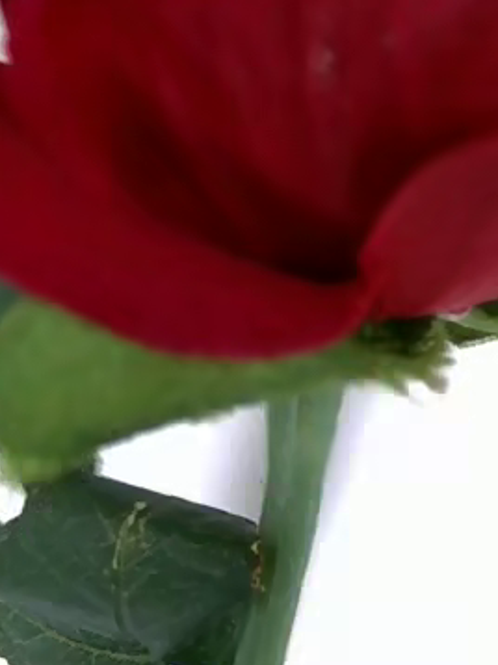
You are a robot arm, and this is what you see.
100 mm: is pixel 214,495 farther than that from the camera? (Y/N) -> Y.
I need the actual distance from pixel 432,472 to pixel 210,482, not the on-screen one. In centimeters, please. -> Approximately 8.4 cm.
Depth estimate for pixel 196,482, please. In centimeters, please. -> Approximately 25.2 cm.
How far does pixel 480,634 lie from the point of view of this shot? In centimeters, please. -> Approximately 29.2 cm.
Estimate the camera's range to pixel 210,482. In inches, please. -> Approximately 10.0 in.
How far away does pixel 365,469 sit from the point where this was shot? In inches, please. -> Approximately 10.5 in.
